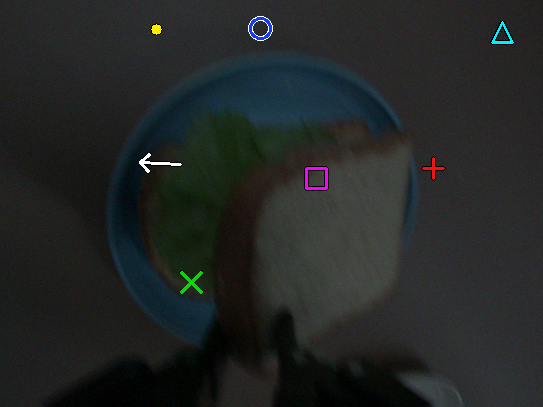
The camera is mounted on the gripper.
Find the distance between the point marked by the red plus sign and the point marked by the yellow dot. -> 21.6 cm
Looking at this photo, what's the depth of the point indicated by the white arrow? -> 18.3 cm
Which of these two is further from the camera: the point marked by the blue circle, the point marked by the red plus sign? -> the point marked by the red plus sign
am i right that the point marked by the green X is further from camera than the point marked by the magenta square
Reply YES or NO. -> YES
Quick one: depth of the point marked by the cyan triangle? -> 23.2 cm
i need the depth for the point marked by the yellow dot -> 17.4 cm
